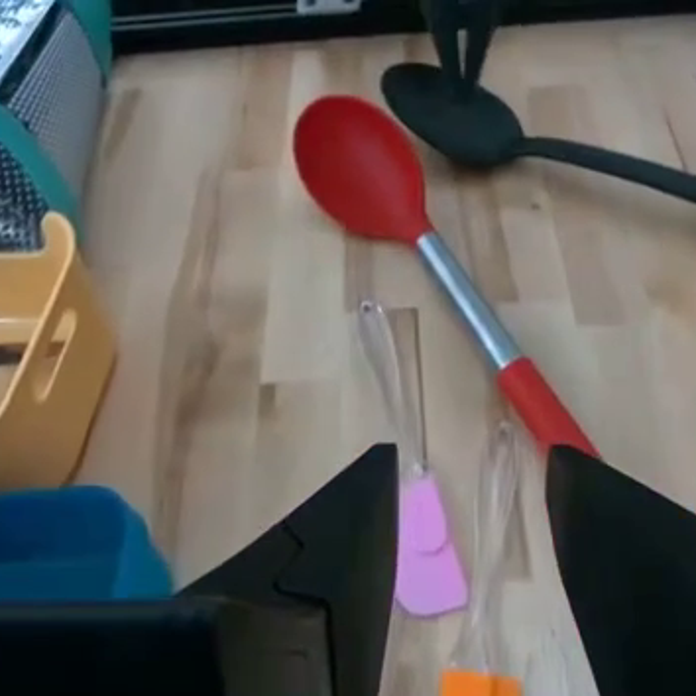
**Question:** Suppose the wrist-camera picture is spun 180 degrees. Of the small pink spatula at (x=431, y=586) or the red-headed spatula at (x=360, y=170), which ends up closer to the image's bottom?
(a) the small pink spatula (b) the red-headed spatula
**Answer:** (b) the red-headed spatula

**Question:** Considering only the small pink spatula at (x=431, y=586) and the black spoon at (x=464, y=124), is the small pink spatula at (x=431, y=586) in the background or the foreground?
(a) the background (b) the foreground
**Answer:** (b) the foreground

